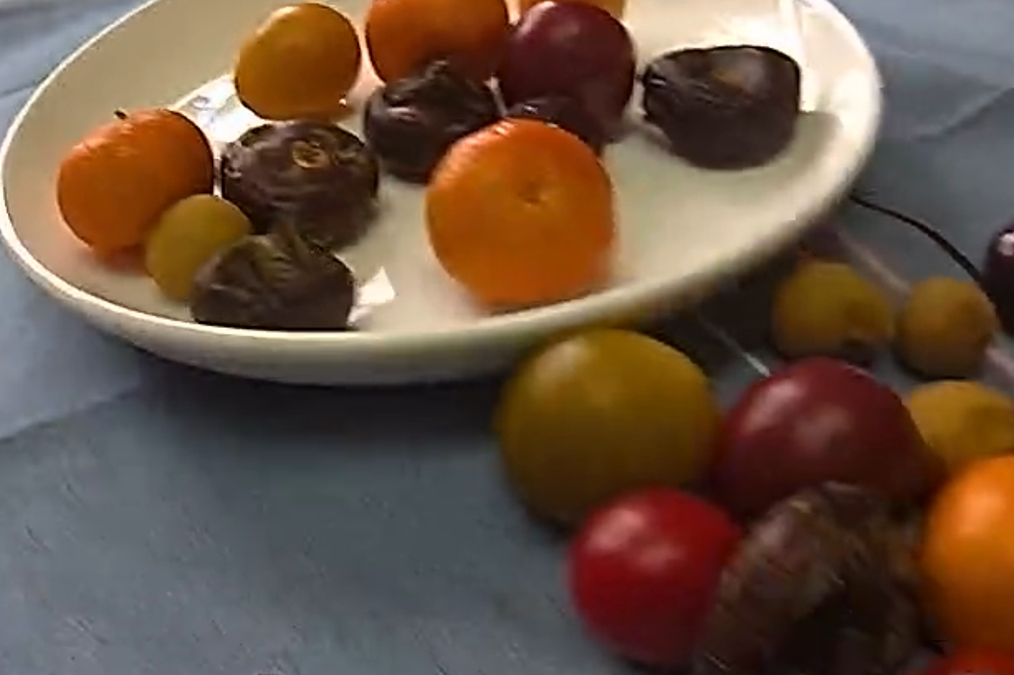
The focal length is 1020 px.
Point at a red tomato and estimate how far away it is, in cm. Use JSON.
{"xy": [650, 576], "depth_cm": 16.2}
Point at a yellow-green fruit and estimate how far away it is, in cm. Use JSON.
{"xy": [609, 419], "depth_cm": 18.3}
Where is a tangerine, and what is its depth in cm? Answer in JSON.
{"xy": [518, 212], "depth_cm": 21.8}
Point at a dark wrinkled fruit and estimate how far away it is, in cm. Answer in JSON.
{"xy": [813, 622], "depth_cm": 14.8}
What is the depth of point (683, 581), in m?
0.161
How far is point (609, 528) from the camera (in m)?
0.167
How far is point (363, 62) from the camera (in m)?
0.320
